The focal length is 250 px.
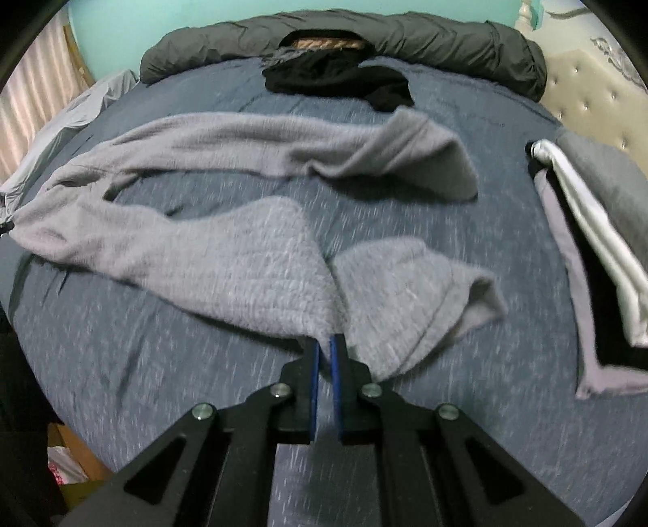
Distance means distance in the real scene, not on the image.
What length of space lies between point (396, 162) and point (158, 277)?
0.832 ft

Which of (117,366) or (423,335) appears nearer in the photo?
(423,335)

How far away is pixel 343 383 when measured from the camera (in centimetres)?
8.5

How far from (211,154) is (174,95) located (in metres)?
0.550

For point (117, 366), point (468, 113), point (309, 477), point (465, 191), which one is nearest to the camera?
point (309, 477)

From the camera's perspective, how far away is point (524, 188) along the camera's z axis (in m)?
0.255

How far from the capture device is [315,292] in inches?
5.99

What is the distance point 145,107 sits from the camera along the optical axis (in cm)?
52.2

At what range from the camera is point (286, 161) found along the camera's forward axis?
272mm

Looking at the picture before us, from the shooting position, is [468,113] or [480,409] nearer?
[480,409]

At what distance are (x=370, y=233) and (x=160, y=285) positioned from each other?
0.681ft

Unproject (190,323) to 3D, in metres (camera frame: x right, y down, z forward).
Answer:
(-0.116, 0.039, 0.196)

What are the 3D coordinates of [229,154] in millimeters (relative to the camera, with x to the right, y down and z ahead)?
(-127, -169, 290)

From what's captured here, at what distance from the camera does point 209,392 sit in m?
0.166

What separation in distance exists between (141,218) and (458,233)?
1.171ft

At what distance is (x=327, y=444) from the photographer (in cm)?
14.6

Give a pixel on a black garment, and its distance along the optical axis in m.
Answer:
[335,81], 0.363 m

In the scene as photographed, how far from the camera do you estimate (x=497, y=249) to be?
0.209 metres

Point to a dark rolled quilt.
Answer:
(405, 32)
